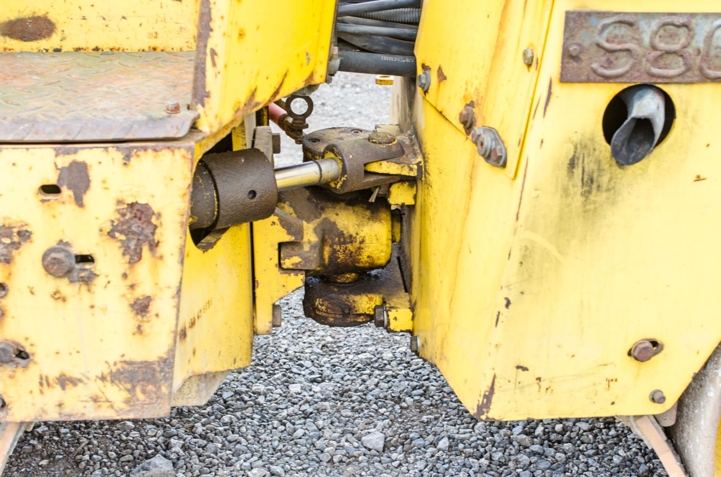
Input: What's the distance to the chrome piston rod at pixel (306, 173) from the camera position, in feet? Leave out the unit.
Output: 9.7
